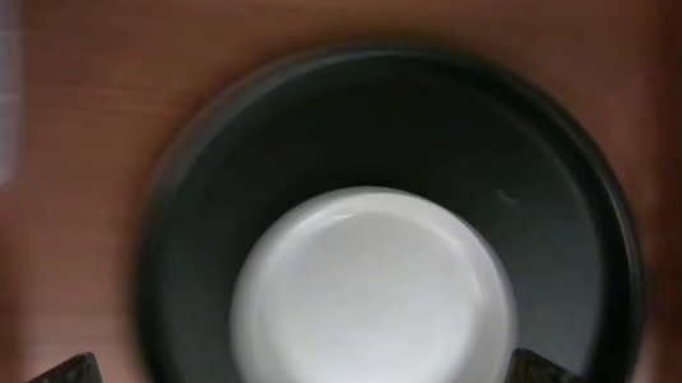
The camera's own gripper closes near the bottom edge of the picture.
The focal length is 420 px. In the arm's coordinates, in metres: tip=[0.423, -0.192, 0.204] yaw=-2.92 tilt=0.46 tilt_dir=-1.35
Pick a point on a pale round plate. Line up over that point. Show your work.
Pale round plate: at (376, 323)
Where the gripper would land: (305, 276)
Error right in the picture ≈ 0.050 m
Error up in the picture ≈ -0.033 m
Picture right, in the arm's axes = (cos(yaw), sin(yaw)) = (cos(-2.92), sin(-2.92)) = (-0.976, -0.220)
Picture up, in the arm's axes = (-sin(yaw), cos(yaw)) = (0.220, -0.976)
Move = error right × picture right + error up × picture up = 0.050 × (-0.976, -0.220) + (-0.033) × (0.220, -0.976) = (-0.056, 0.021) m
Target = tip + move = (0.423, -0.192) + (-0.056, 0.021) = (0.367, -0.171) m
Length of the move = √((-0.056)² + 0.021²) = 0.060 m
Lined up already (within 0.02 m)? 0.060 ≥ 0.02, so no
